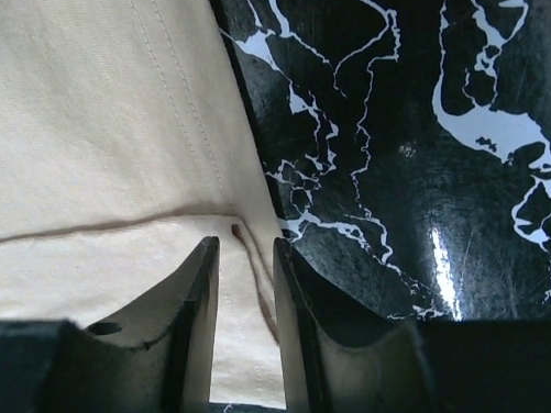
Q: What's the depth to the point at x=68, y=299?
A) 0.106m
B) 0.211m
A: B)
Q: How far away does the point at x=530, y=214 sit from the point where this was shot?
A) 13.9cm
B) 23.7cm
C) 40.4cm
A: A)
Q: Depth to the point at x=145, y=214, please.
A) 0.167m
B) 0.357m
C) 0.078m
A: A)
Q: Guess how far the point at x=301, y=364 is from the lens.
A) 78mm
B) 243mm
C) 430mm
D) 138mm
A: A)
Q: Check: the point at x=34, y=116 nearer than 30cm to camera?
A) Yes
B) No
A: A)
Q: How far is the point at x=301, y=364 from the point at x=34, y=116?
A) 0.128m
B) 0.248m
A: A)
